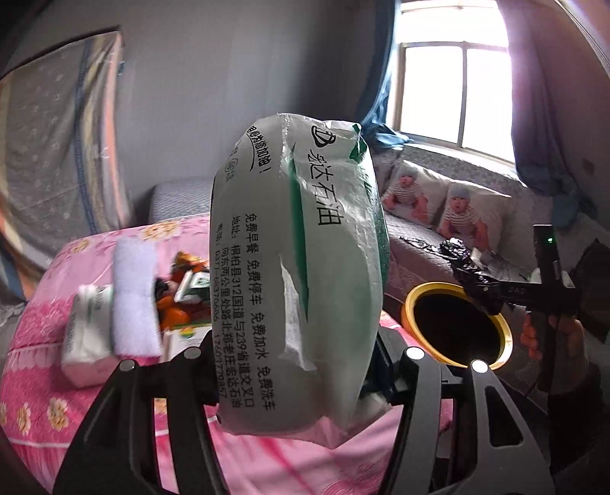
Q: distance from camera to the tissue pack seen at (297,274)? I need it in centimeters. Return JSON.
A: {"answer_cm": 7.3}
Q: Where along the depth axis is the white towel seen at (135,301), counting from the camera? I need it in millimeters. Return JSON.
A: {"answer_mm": 225}
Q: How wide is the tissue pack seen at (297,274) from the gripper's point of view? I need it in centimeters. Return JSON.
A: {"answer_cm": 6.3}
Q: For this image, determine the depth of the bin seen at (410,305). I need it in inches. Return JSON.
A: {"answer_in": 17.1}
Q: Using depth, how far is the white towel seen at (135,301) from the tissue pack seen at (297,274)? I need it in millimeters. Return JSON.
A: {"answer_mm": 261}
